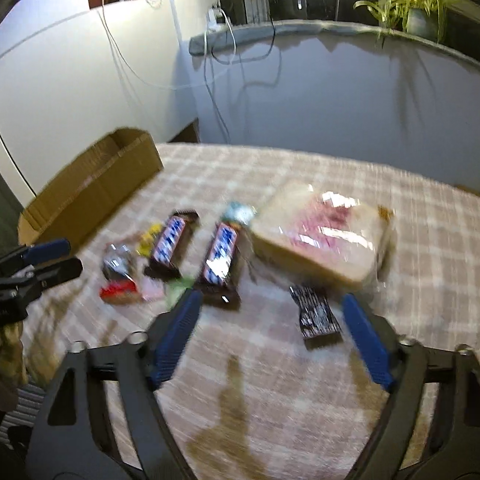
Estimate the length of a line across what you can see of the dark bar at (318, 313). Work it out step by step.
True span ≈ 2.5 cm
Opposite edges: (298, 318), (331, 310)
Apparent span = √((331 - 298)² + (318 - 310)²) = 34 px
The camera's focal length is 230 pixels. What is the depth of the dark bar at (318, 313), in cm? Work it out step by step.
Distance = focal length × true span / apparent span = 230 × 2.5 / 34 = 16.9 cm
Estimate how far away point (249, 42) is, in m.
0.487
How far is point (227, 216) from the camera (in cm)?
23.3
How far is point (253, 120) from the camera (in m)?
0.712
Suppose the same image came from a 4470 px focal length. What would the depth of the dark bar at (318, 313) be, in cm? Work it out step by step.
Distance = focal length × true span / apparent span = 4470 × 2.5 / 34 = 328.7 cm
